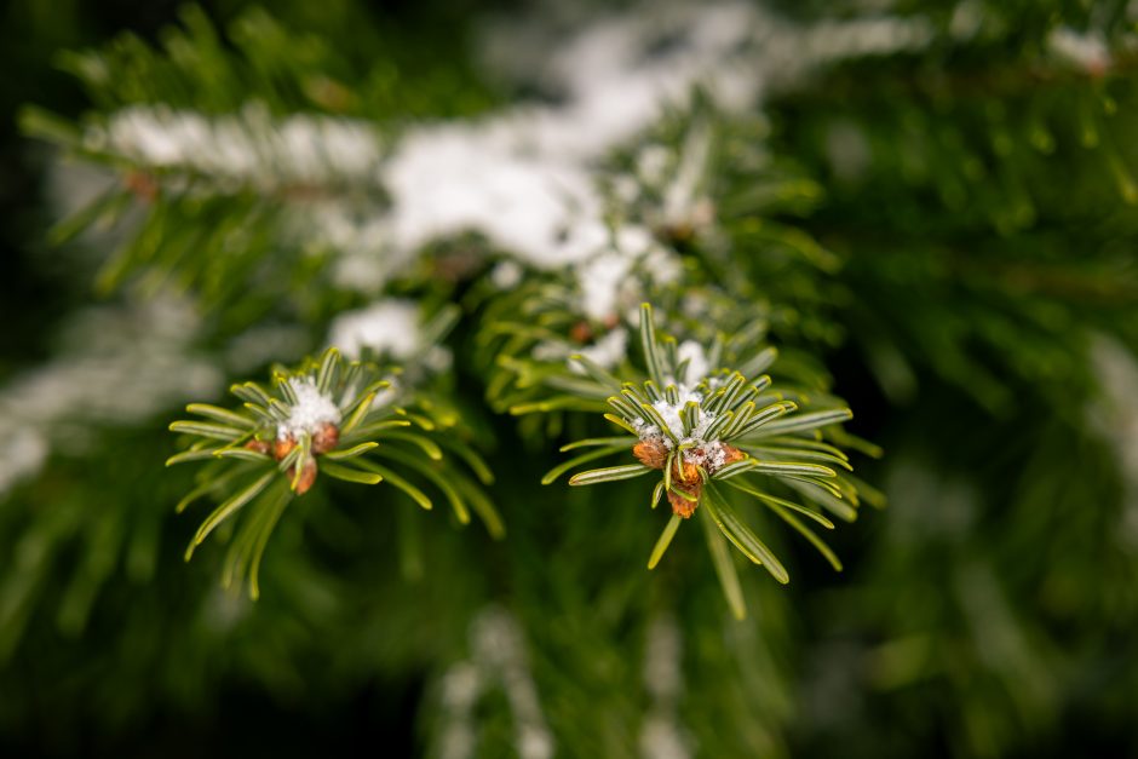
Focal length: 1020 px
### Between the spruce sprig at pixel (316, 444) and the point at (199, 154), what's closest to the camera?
spruce sprig at pixel (316, 444)

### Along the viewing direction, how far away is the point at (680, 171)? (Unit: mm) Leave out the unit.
173

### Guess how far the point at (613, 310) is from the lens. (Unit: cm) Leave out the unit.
14.8

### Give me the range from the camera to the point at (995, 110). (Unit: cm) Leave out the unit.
18.4

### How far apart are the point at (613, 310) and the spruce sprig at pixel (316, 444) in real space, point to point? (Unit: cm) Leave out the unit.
4.7

